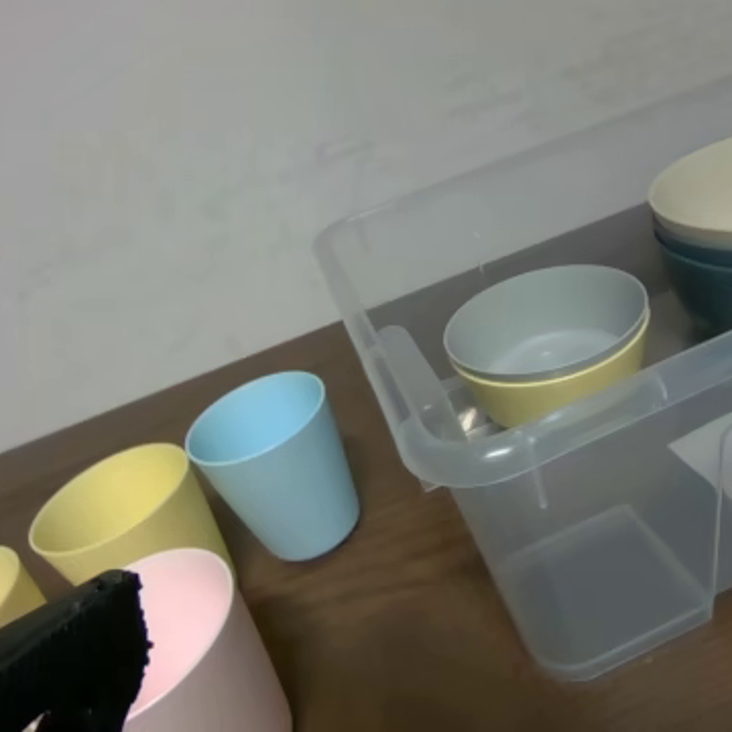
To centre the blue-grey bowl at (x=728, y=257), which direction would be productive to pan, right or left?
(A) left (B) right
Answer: (B) right
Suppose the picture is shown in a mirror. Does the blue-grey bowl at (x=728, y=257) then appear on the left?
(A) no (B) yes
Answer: (B) yes
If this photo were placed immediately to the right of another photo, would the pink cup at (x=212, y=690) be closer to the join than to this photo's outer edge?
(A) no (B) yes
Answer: (B) yes
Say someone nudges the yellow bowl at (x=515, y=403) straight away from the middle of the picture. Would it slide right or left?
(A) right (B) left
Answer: (A) right
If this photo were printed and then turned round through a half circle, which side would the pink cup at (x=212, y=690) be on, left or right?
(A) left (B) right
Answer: (B) right
